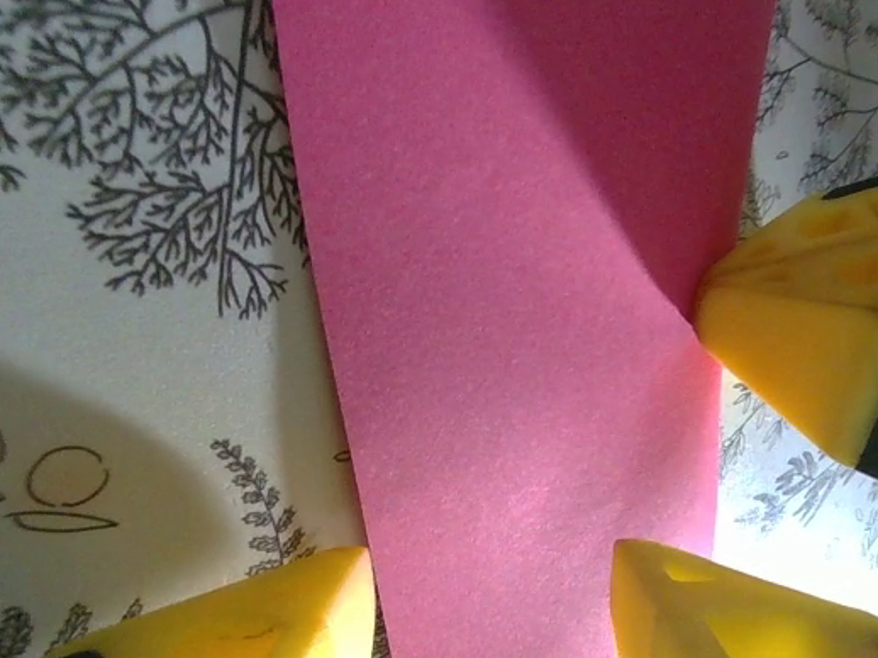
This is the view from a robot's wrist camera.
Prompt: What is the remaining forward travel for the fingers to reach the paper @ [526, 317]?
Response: 2.9 cm

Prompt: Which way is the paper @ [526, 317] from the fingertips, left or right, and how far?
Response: 0.6 cm right

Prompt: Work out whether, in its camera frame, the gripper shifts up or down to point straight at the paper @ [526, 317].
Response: up

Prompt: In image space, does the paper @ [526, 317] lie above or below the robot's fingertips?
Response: above

